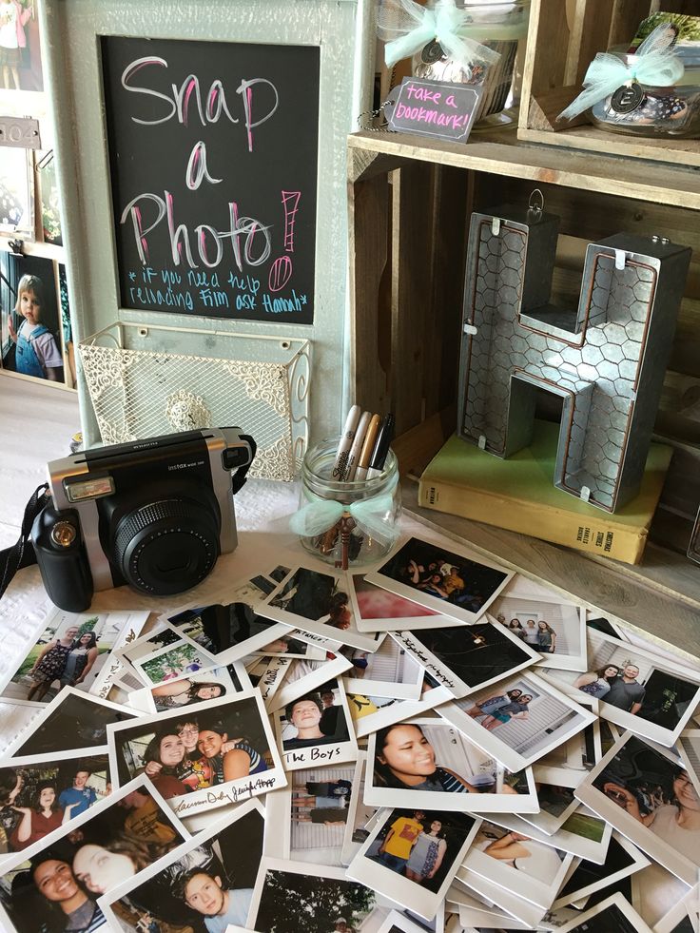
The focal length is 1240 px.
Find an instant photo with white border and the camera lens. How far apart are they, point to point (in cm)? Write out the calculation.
Instant photo with white border: pixel (216, 789), depth ≈ 82.7 cm
Camera lens: pixel (166, 546), depth ≈ 95.6 cm
Gap in the image plane ≈ 16.2 cm
Depth gap = 95.6 - 82.7 = 12.9 cm
Total distance = sqrt(gap in the image plane^2 + depth gap^2) = sqrt(16.2^2 + 12.9^2) = 20.7 cm
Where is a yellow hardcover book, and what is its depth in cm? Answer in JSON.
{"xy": [538, 496], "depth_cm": 105.8}
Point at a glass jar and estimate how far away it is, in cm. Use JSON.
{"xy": [346, 510], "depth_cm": 101.5}
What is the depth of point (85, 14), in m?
1.050
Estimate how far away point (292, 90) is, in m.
1.043
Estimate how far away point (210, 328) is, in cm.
114.0
